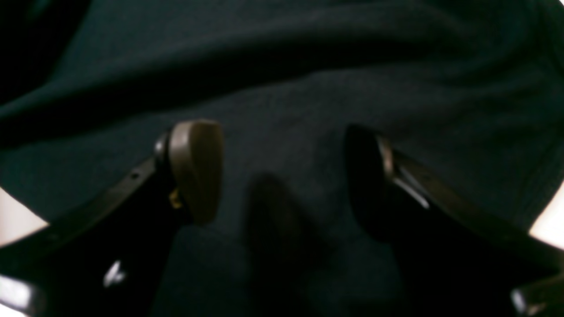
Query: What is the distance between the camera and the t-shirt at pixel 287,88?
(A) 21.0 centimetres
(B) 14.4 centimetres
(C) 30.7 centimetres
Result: B
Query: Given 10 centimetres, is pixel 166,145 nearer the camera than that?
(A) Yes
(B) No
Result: A
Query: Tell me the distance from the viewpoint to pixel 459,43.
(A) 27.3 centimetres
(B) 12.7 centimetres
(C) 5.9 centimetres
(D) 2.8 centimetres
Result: B
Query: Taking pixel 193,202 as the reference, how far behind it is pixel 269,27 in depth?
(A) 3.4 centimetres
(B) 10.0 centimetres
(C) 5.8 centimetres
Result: C
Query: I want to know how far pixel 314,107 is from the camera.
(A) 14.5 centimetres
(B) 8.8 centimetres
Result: A
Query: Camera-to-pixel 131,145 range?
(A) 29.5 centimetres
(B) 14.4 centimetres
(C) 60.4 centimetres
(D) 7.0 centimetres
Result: B
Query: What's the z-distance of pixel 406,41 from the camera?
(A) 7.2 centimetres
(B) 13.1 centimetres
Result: B
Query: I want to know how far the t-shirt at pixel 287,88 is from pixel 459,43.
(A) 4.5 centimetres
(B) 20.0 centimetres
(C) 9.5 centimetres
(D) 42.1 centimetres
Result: C
